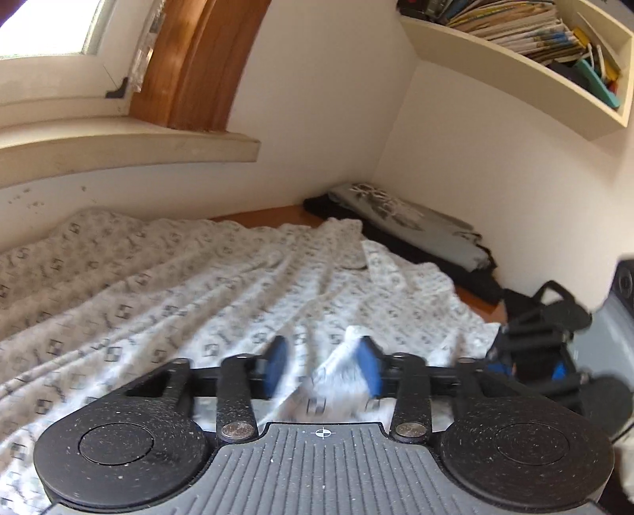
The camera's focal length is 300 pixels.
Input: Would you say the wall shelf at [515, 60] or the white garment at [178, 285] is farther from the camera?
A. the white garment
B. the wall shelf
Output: B. the wall shelf
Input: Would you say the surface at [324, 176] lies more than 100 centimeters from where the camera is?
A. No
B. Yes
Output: A. No
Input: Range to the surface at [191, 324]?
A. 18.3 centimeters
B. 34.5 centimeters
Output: A. 18.3 centimeters
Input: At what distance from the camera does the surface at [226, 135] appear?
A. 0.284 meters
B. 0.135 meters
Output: A. 0.284 meters
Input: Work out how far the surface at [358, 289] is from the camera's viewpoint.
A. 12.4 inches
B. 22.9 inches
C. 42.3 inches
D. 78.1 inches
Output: A. 12.4 inches
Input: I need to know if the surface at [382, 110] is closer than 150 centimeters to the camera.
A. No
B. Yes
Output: B. Yes
